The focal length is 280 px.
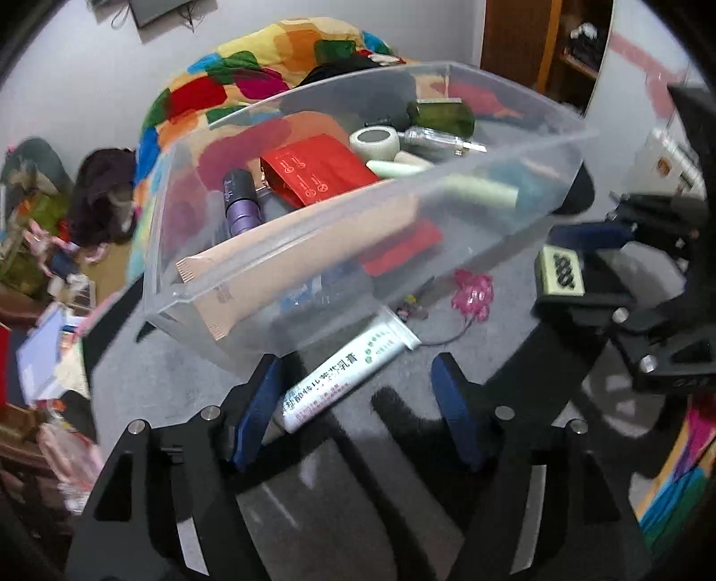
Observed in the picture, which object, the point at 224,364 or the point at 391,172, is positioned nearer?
the point at 224,364

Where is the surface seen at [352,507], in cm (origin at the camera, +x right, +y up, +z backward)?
(-0.3, -9.4, -9.0)

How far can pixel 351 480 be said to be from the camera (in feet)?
0.32

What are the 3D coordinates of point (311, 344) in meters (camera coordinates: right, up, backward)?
(-0.023, -0.028, -0.133)

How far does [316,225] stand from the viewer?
0.07 m

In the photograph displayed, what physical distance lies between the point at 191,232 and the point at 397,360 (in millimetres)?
121

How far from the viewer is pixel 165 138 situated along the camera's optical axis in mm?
441

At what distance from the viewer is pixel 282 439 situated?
109 mm

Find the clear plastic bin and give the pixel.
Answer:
(402,210)

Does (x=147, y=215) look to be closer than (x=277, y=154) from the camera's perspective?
No

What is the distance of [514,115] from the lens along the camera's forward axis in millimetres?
166

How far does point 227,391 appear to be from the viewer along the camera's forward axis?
0.403ft

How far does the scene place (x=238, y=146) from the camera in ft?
0.57

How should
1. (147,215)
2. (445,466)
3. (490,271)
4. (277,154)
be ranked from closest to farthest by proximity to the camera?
(445,466) → (490,271) → (277,154) → (147,215)

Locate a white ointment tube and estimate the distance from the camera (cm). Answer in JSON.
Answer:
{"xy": [349, 371], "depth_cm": 11.5}

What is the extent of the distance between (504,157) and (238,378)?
0.521ft

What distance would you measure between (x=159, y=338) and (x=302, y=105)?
0.627 ft

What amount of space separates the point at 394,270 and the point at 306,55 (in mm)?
796

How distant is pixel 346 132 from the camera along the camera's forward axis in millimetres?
208
